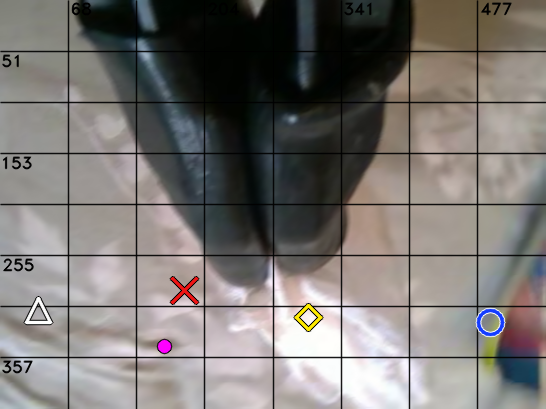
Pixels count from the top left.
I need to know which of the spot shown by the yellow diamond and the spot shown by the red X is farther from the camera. spot shown by the red X
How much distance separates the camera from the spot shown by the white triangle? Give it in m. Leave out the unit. 0.272
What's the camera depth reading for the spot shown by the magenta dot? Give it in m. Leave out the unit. 0.254
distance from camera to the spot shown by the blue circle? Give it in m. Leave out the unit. 0.191
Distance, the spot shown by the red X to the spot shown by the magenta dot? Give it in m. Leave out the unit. 0.042
